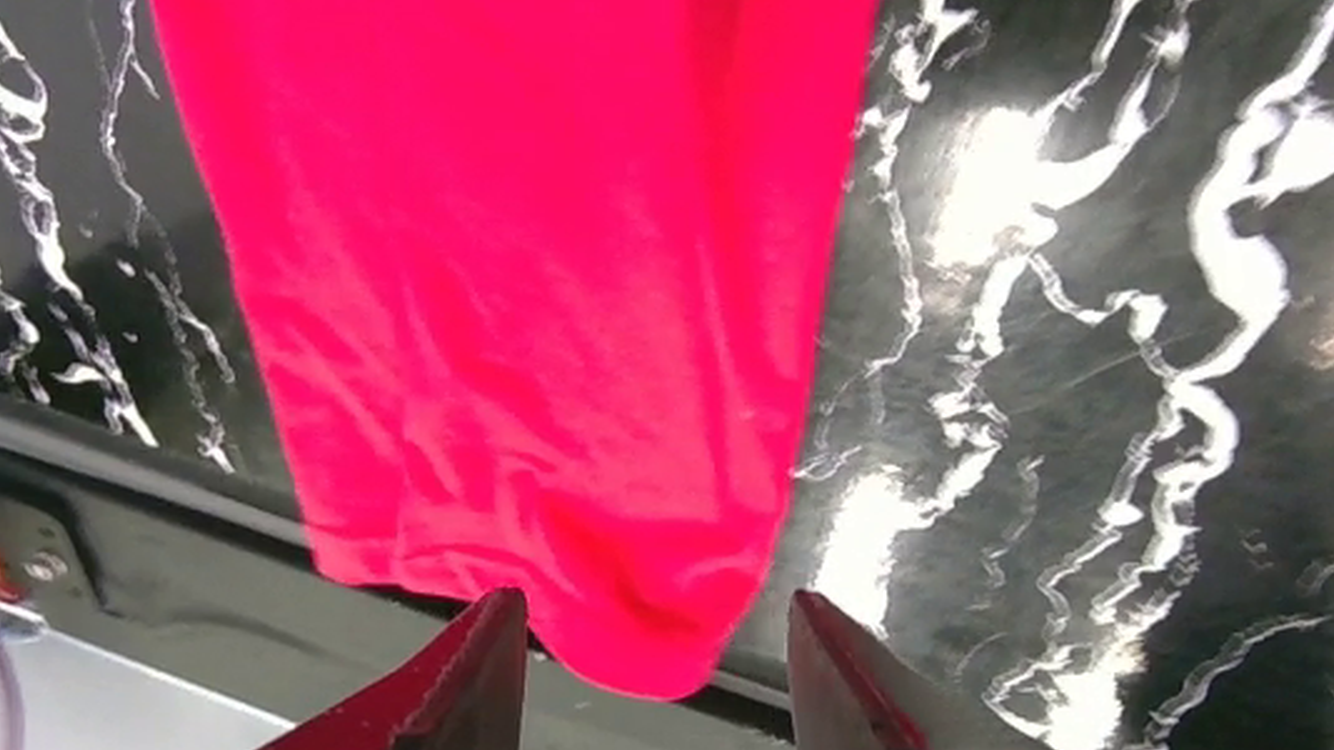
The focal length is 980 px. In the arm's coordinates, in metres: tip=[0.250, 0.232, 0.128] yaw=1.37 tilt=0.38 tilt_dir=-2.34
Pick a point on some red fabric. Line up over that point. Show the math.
Red fabric: pixel (518, 123)
Going straight down, the gripper lands at: (804, 291)
Offset right in the picture ≈ -0.069 m
Offset up in the picture ≈ 0.033 m
Picture right, in the arm's axes = (cos(yaw), sin(yaw)) = (cos(1.37), sin(1.37)) = (0.199, 0.980)
Picture up, in the arm's axes = (-sin(yaw), cos(yaw)) = (-0.980, 0.199)
Move = offset right * picture right + offset up * picture up = -0.069 * (0.199, 0.980) + 0.033 * (-0.980, 0.199) = (-0.046, -0.061) m
Target = tip + move = (0.250, 0.232) + (-0.046, -0.061) = (0.204, 0.171) m
Distance to move = sqrt((-0.046)^2 + (-0.061)^2) = 0.076 m
Already lined up (within 0.02 m)? 0.076 >= 0.02, so no
